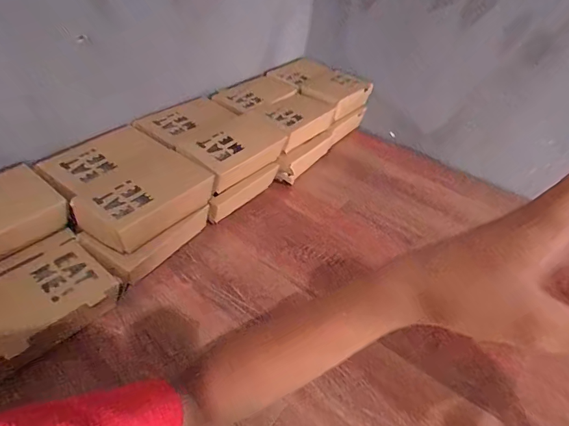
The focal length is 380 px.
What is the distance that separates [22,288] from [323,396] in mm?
347

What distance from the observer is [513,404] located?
413 millimetres

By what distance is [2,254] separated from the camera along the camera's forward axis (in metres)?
0.429

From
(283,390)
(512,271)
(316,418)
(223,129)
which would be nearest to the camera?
(512,271)

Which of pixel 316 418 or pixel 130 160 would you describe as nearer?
pixel 316 418

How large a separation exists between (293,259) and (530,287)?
39.6 cm

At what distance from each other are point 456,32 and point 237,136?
0.464 metres

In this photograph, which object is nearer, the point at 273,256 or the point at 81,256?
the point at 81,256

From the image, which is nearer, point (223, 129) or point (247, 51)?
point (223, 129)

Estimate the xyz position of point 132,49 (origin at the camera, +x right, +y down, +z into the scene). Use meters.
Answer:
(-0.290, -0.312, 0.719)

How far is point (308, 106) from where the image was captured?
718 mm

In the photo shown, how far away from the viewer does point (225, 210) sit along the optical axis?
590 mm

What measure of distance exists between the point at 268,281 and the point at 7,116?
0.607 metres

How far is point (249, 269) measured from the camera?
523 millimetres

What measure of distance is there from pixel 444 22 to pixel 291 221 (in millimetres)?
474

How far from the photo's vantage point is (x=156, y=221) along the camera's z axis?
457 mm

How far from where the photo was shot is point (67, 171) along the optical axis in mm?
497

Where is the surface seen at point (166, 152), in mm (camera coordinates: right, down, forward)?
(-169, -86, 541)

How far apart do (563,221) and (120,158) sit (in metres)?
0.521

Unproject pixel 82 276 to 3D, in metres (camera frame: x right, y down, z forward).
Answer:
(-0.232, 0.073, 0.432)

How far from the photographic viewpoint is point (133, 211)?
0.442m

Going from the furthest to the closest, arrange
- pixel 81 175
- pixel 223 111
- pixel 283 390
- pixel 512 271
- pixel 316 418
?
pixel 223 111 → pixel 81 175 → pixel 316 418 → pixel 283 390 → pixel 512 271

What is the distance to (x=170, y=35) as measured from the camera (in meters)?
0.713
